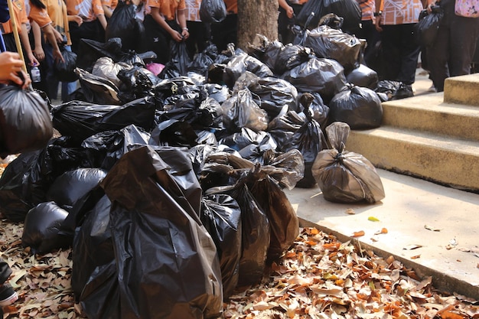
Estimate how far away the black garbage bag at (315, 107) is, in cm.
463.3
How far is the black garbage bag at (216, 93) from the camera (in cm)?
479.3
